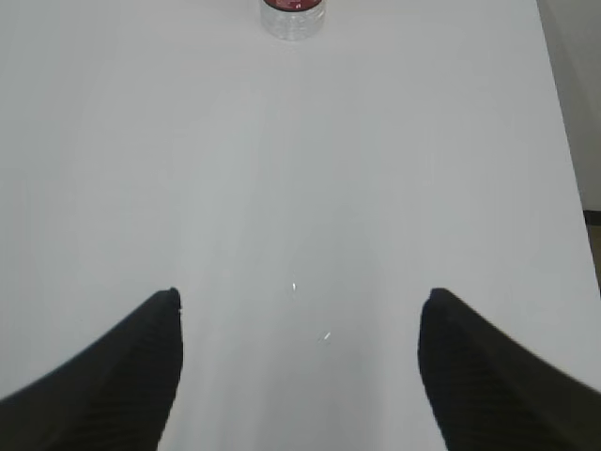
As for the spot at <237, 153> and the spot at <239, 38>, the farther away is the spot at <239, 38>.
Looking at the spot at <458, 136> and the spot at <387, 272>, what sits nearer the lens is the spot at <387, 272>.
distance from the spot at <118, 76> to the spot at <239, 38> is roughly 11.9 cm
